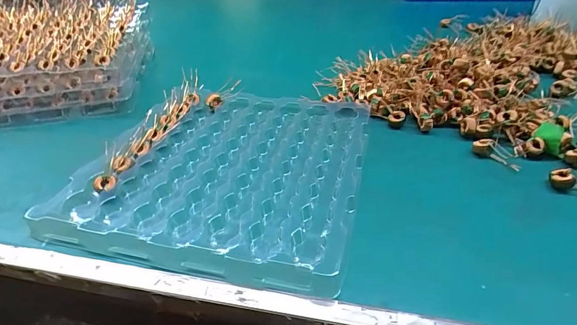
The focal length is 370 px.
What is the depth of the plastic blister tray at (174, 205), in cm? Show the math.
Edges: (23, 216), (344, 264)
Physical span ≈ 36.0 cm
Apparent span = √((344 - 23)² + (264 - 216)²) = 325 px
Distance = focal length × physical span / apparent span = 370 × 36.0 / 325 = 41.0 cm
